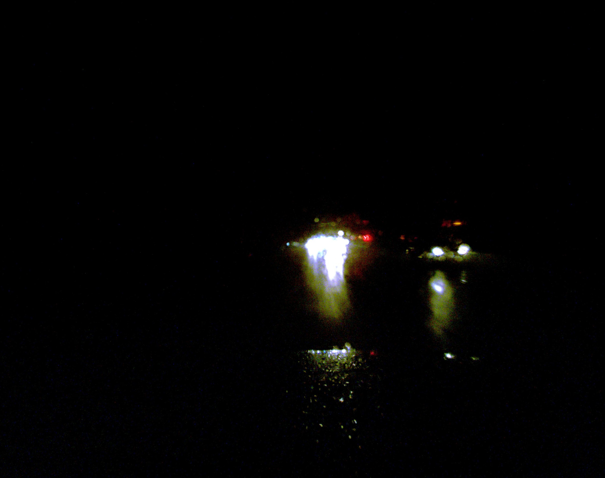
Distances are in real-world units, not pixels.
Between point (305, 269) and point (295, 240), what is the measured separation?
2612 inches

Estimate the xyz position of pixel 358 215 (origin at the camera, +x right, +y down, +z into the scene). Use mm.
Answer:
(14692, -6992, 56828)

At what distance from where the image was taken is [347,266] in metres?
12.6

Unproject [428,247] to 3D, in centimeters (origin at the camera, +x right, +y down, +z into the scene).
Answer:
(738, 38, 1257)

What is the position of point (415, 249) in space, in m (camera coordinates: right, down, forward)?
(6.74, 0.51, 12.77)

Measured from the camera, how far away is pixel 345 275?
9.26 metres

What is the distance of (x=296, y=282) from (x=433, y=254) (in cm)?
883

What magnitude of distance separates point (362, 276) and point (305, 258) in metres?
9.68

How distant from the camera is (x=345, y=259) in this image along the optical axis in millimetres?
16690

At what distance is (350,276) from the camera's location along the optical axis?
9171mm

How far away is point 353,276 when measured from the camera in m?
9.13

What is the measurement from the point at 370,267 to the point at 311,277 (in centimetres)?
422

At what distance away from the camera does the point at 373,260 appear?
603 inches

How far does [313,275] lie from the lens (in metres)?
9.64

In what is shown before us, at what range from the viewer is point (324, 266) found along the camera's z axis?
12.6 meters

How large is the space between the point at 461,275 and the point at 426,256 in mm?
3636

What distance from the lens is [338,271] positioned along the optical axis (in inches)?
417
